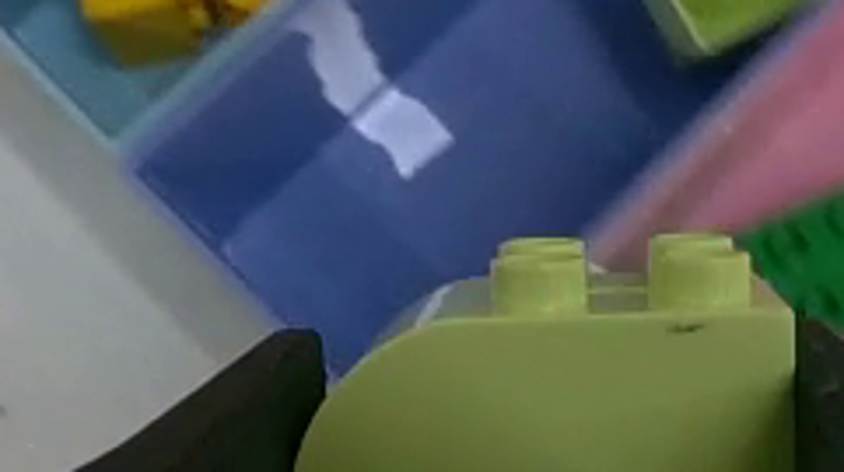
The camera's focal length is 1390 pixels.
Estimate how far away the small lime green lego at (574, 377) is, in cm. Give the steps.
Actual span: about 4.2 cm
Opposite edges: (341, 384), (792, 371)
Span in the image = sqrt((792 - 341)^2 + (384 - 371)^2) = 451 px
Distance from the camera = focal length * actual span / span in the image = 1390 * 4.2 / 451 = 12.9 cm
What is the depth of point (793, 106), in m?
0.33
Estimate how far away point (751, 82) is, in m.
0.27
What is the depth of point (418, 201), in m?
0.33
